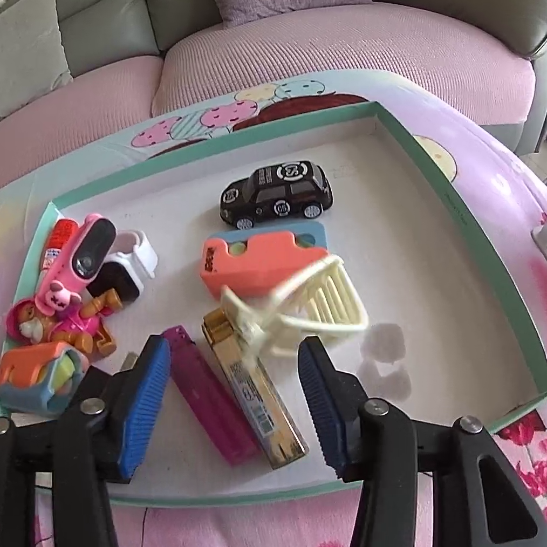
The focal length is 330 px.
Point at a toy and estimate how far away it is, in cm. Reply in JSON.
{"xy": [294, 189], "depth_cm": 19.2}
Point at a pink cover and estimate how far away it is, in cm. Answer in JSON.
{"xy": [444, 54], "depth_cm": 40.4}
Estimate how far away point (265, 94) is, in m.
0.347
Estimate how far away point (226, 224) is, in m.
0.222
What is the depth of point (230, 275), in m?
0.173
